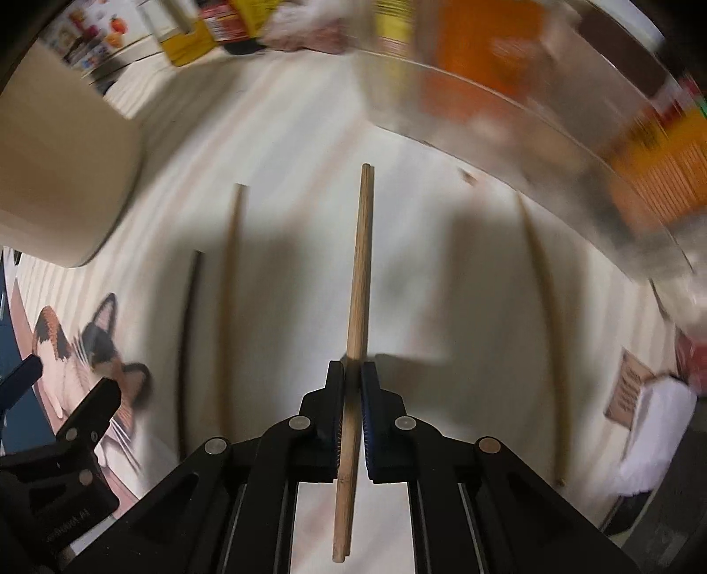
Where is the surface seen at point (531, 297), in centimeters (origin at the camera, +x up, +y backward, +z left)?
(0.0, -14.8, -11.5)

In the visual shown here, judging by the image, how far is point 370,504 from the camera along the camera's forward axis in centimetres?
14.0

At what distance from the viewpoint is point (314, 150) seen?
0.530ft

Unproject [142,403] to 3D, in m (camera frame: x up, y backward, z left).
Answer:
(-0.080, -0.152, 0.157)

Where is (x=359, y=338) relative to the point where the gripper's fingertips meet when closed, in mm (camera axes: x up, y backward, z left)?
(15, -16, -3)

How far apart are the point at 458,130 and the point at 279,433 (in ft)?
0.577

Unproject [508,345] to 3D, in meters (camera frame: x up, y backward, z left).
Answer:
(-0.029, -0.148, -0.097)

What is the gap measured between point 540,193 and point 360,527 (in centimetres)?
25.5

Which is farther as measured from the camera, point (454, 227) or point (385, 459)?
point (454, 227)

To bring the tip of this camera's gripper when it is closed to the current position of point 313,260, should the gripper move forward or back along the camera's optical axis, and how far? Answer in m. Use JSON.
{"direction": "forward", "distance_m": 0.027}

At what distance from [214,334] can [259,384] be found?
42 millimetres

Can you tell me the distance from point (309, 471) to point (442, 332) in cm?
11.0

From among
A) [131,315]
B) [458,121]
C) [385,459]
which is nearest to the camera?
[385,459]

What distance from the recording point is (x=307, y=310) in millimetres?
154

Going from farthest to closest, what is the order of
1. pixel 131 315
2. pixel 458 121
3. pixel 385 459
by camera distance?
pixel 131 315 > pixel 458 121 > pixel 385 459

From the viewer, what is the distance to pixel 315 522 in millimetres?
139

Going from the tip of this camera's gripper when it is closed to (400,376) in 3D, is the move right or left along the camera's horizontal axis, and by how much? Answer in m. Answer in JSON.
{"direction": "right", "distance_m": 0.026}

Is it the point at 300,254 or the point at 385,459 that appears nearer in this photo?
the point at 385,459

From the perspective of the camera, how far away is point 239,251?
15.8 cm

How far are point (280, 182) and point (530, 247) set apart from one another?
167 mm

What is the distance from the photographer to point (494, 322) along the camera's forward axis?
5.87 inches

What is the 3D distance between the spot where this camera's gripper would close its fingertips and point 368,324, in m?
0.031

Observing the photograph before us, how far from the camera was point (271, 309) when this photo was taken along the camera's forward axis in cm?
15.5

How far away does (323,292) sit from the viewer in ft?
0.505

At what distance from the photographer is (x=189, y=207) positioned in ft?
0.535

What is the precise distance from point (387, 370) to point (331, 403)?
0.064 meters
